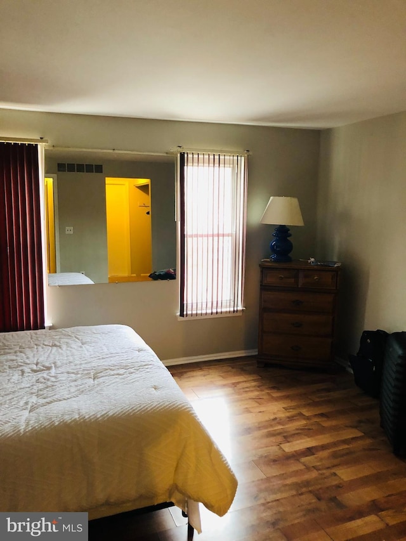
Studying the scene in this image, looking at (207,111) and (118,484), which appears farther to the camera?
(207,111)

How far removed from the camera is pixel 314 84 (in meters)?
2.55

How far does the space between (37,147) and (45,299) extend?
50.2 inches

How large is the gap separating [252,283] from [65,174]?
2086 mm

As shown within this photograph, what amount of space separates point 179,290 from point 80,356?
63.8 inches

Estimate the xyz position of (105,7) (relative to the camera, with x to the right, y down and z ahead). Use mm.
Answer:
(-381, -1029, 1586)

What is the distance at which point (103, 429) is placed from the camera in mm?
1677

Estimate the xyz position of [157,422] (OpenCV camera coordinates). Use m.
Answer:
(-0.19, 0.65, 1.74)

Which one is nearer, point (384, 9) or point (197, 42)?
point (384, 9)

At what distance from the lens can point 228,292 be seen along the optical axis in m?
4.09

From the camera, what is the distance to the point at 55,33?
6.03 feet

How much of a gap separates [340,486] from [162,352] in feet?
6.93

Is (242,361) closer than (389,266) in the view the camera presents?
No

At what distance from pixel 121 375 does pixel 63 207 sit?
188 centimetres

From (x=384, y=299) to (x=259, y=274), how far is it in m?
1.15

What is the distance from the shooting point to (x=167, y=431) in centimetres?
174

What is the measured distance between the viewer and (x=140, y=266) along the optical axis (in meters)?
3.77

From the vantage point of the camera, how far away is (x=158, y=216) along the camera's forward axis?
3762 millimetres

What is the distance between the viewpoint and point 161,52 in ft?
6.70

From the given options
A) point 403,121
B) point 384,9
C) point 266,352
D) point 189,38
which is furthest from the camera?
point 266,352

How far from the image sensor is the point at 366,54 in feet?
6.73

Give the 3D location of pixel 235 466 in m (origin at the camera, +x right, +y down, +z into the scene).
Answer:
(0.19, 1.17, 2.42)

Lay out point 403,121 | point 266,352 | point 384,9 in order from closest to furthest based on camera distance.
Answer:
point 384,9
point 403,121
point 266,352
